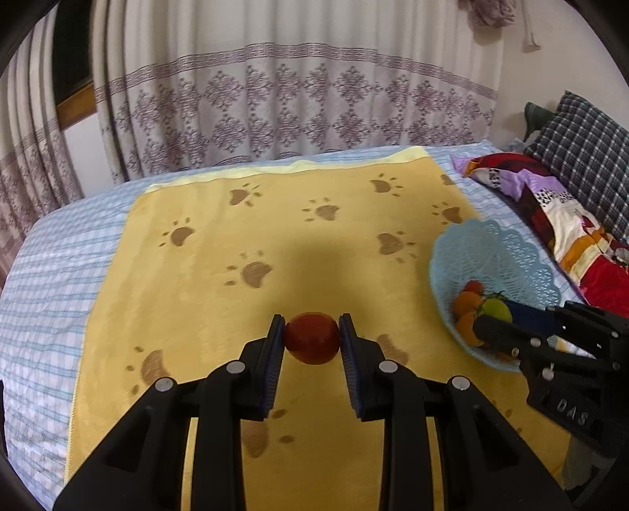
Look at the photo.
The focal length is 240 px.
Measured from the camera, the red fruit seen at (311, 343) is 10.5 centimetres away.
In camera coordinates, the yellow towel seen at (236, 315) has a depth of 25.6 centimetres.
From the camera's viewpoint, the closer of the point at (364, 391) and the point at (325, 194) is the point at (364, 391).
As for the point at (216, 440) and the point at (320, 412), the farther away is the point at (320, 412).
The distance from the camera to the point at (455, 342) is 22.7 centimetres.
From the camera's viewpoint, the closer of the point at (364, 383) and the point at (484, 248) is the point at (364, 383).
